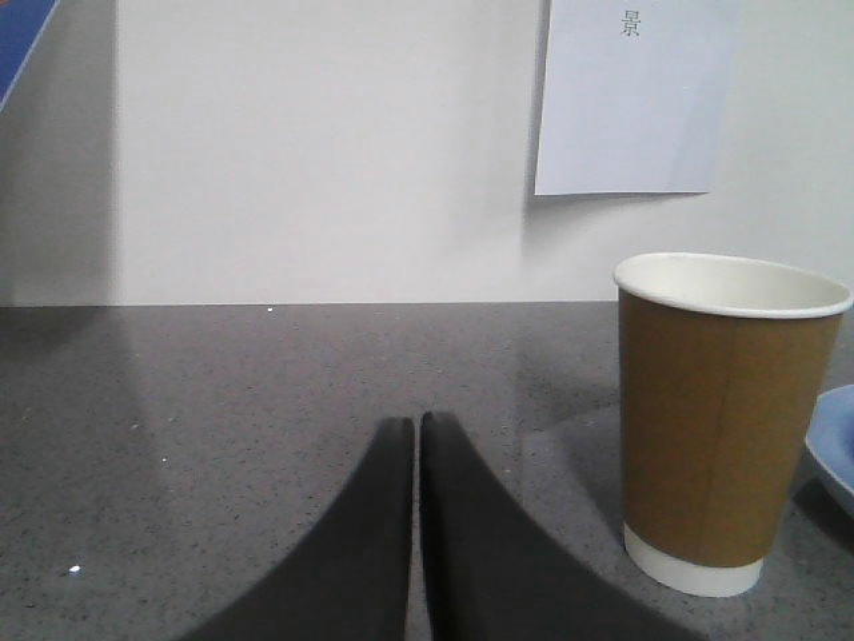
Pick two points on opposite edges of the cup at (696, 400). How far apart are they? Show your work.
True size ≈ 14.6 cm
Opposite edges: (640, 568), (744, 258)
Apparent size = sqrt((744 - 640)^2 + (568 - 258)^2) = 327 px
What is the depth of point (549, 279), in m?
0.670
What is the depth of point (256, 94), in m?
0.601
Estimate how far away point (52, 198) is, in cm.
61.0
